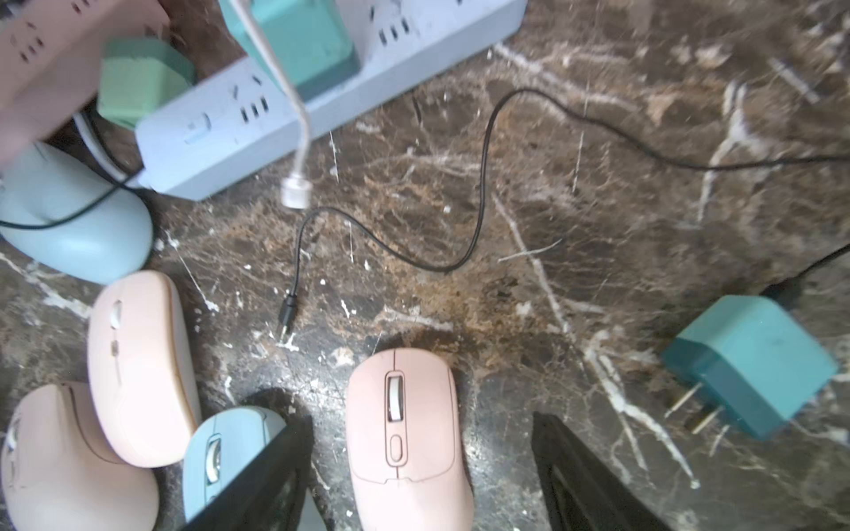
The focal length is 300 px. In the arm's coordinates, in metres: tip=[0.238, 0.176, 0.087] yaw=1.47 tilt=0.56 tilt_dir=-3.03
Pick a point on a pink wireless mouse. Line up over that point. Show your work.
Pink wireless mouse: at (403, 430)
Where the gripper would land: (439, 382)
Offset right in the image ≈ -0.017 m
Offset up in the image ≈ -0.020 m
Image right, in the arm's axes = (cos(yaw), sin(yaw)) = (cos(1.47), sin(1.47)) = (0.101, 0.995)
Image up, in the arm's axes = (-sin(yaw), cos(yaw)) = (-0.995, 0.101)
Move = offset right · image right + offset up · image up = -0.017 · (0.101, 0.995) + (-0.020) · (-0.995, 0.101) = (0.018, -0.019) m
New position = tip + move = (0.238, 0.176) + (0.018, -0.019) = (0.256, 0.157) m
Distance to move = √(0.018² + (-0.019)²) = 0.026 m
Lined up before moving (within 0.02 m)? 0.026 ≥ 0.02, so no
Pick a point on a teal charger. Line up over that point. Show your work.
Teal charger: at (757, 366)
Where the gripper would land: (439, 382)
Offset right in the image ≈ 0.137 m
Offset up in the image ≈ 0.013 m
Image right, in the arm's axes = (cos(yaw), sin(yaw)) = (cos(1.47), sin(1.47)) = (0.101, 0.995)
Image up, in the arm's axes = (-sin(yaw), cos(yaw)) = (-0.995, 0.101)
Move = offset right · image right + offset up · image up = 0.137 · (0.101, 0.995) + 0.013 · (-0.995, 0.101) = (0.001, 0.138) m
New position = tip + move = (0.238, 0.176) + (0.001, 0.138) = (0.239, 0.314) m
Distance to move = √(0.001² + 0.138²) = 0.138 m
Lined up before moving (within 0.02 m)? 0.138 ≥ 0.02, so no
